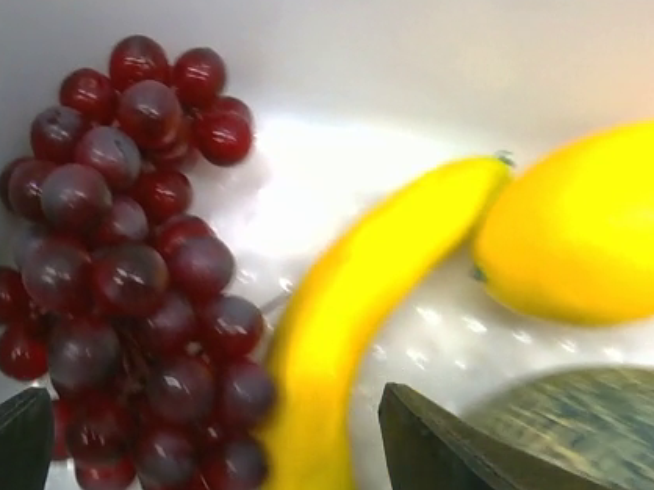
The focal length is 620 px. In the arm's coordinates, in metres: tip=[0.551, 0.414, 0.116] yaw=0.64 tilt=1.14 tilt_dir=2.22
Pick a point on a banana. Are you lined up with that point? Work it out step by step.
Banana: pixel (354, 354)
Where the gripper would land, going straight down: (221, 414)
Offset right in the picture ≈ 0.043 m
Offset up in the picture ≈ 0.021 m
Picture right, in the arm's axes = (cos(yaw), sin(yaw)) = (cos(0.64), sin(0.64)) = (0.802, 0.597)
Picture up, in the arm's axes = (-sin(yaw), cos(yaw)) = (-0.597, 0.802)
Move = offset right · picture right + offset up · picture up = 0.043 · (0.802, 0.597) + 0.021 · (-0.597, 0.802) = (0.022, 0.043) m
New position = tip + move = (0.551, 0.414) + (0.022, 0.043) = (0.573, 0.457) m
Length of the move = √(0.022² + 0.043²) = 0.048 m
Lined up (within 0.02 m)? 0.048 ≥ 0.02, so no
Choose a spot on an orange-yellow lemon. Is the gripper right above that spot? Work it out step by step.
Orange-yellow lemon: pixel (612, 221)
Where the gripper would land, going straight down: (221, 414)
Offset right in the picture ≈ 0.118 m
Offset up in the picture ≈ 0.055 m
Picture right, in the arm's axes = (cos(yaw), sin(yaw)) = (cos(0.64), sin(0.64)) = (0.802, 0.597)
Picture up, in the arm's axes = (-sin(yaw), cos(yaw)) = (-0.597, 0.802)
Move = offset right · picture right + offset up · picture up = 0.118 · (0.802, 0.597) + 0.055 · (-0.597, 0.802) = (0.062, 0.115) m
New position = tip + move = (0.551, 0.414) + (0.062, 0.115) = (0.613, 0.529) m
Length of the move = √(0.062² + 0.115²) = 0.131 m
Lined up (within 0.02 m)? 0.131 ≥ 0.02, so no
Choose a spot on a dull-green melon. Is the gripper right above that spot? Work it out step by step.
Dull-green melon: pixel (612, 425)
Where the gripper would land, going straight down: (221, 414)
Offset right in the picture ≈ 0.087 m
Offset up in the picture ≈ -0.009 m
Picture right, in the arm's axes = (cos(yaw), sin(yaw)) = (cos(0.64), sin(0.64)) = (0.802, 0.597)
Picture up, in the arm's axes = (-sin(yaw), cos(yaw)) = (-0.597, 0.802)
Move = offset right · picture right + offset up · picture up = 0.087 · (0.802, 0.597) + (-0.009) · (-0.597, 0.802) = (0.075, 0.045) m
New position = tip + move = (0.551, 0.414) + (0.075, 0.045) = (0.626, 0.459) m
Length of the move = √(0.075² + 0.045²) = 0.087 m
Lined up (within 0.02 m)? 0.087 ≥ 0.02, so no
